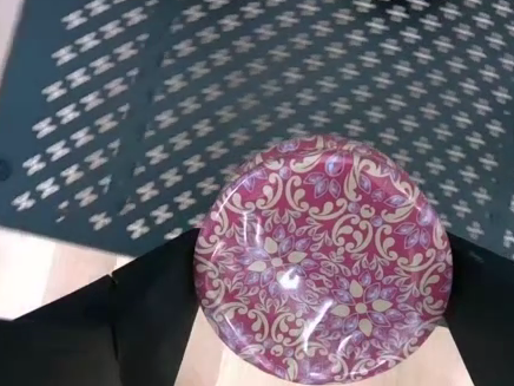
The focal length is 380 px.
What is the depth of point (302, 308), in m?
0.093
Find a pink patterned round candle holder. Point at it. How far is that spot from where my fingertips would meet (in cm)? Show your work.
Where the fingertips would meet: at (315, 246), depth ≈ 11.0 cm
Pink patterned round candle holder: at (322, 263), depth ≈ 9.0 cm
Forward = object depth − fingertip depth = 9.0 − 11.0 = -2.0 cm
Right of the fingertips ≈ 0.0 cm
Down from the fingertips ≈ 0.1 cm
Total distance = √(forward² + right² + down²) = √((-2.0)² + 0.0² + 0.1²) = 2.0 cm
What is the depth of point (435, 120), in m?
0.174
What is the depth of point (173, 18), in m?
0.167
